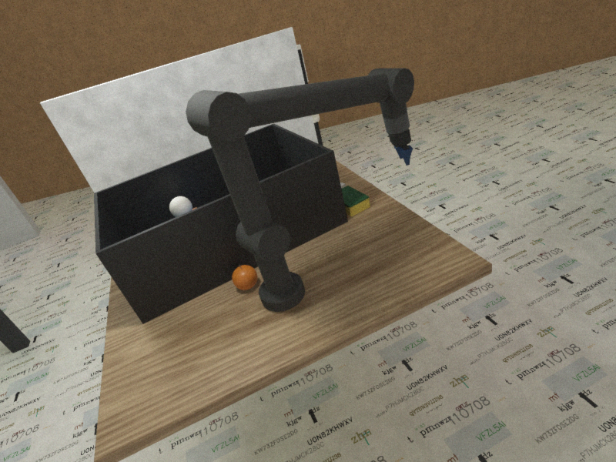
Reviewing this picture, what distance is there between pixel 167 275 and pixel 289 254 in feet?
1.027

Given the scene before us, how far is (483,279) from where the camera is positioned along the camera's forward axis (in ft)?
5.254

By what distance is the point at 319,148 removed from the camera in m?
1.026

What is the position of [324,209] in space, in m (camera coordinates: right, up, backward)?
(0.045, 0.058, -1.040)

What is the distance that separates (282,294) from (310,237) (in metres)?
0.251

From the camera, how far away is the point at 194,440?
1.299 meters

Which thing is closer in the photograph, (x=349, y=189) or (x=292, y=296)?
(x=292, y=296)

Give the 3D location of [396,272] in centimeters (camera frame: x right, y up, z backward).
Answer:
(20.4, -9.6, -87.3)

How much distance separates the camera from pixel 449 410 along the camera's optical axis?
1.188 m

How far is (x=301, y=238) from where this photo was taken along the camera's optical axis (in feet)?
3.420

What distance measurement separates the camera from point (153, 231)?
84.6cm

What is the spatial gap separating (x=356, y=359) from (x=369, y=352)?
0.186 feet

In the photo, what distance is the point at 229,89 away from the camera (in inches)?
54.87

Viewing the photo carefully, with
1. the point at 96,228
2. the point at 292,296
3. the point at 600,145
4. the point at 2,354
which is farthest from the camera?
the point at 600,145

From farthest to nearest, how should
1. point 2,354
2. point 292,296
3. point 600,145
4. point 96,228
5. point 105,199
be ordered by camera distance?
point 600,145, point 2,354, point 105,199, point 96,228, point 292,296

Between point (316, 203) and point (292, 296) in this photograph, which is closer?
point (292, 296)

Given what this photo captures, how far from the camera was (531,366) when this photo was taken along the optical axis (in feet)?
4.090

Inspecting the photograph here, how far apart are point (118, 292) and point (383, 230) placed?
754 millimetres

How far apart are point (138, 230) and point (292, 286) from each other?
0.635m

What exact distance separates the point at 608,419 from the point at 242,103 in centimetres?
128.3

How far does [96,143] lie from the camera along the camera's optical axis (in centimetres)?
131.0

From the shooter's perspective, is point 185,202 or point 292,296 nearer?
point 292,296

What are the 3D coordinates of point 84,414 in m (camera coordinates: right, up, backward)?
(-0.878, -0.721, -1.494)
